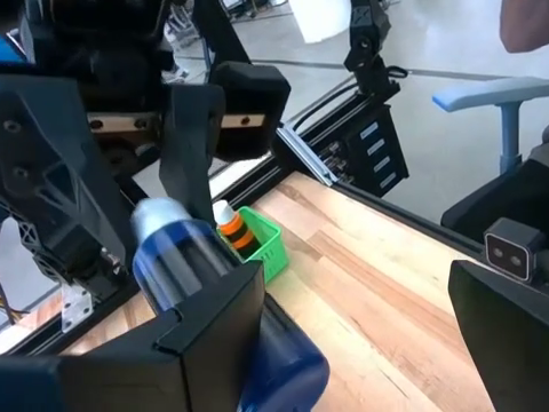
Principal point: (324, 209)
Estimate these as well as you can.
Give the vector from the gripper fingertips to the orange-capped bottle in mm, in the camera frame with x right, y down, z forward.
(-128, 9, 387)
